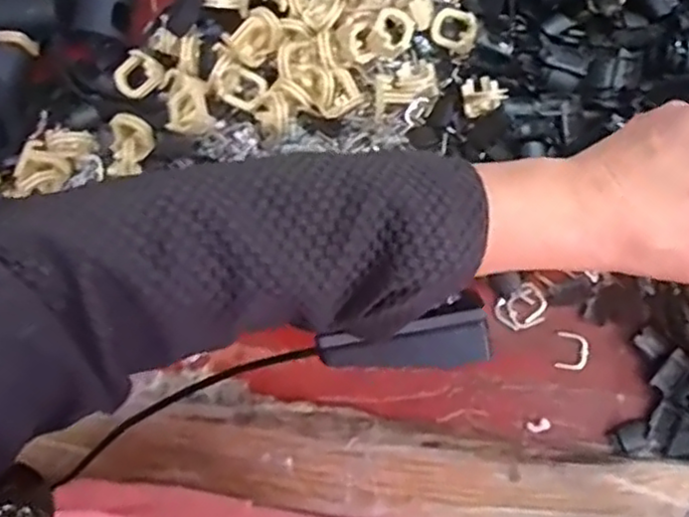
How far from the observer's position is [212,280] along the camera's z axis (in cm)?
21.7

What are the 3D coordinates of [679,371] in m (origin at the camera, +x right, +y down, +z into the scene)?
(0.174, 0.058, 0.332)

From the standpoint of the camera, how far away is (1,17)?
0.386 meters

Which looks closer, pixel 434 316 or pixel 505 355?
pixel 434 316

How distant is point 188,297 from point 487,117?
21.3 centimetres

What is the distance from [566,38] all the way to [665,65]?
0.189ft

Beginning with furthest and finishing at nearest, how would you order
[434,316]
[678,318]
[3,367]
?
1. [678,318]
2. [434,316]
3. [3,367]

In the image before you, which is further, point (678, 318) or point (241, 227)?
point (678, 318)

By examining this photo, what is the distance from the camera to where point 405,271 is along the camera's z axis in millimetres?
227

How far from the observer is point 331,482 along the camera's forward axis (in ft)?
1.117

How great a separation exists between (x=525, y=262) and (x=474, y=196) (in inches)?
1.40

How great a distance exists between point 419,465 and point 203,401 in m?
0.114

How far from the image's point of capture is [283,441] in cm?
35.0

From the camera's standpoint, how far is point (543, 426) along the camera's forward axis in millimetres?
347

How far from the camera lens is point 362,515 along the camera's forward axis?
33.9 centimetres

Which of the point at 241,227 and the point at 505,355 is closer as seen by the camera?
the point at 241,227

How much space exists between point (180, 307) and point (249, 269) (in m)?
0.023

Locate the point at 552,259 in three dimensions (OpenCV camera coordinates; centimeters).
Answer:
(8.1, 0.0, 25.1)

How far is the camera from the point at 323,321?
0.248 meters

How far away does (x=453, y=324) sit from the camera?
271 millimetres

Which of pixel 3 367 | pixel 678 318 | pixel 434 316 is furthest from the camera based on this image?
pixel 678 318

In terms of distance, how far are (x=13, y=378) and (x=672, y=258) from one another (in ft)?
0.741

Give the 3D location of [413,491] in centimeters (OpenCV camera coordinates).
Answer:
(3.6, 11.1, 33.6)
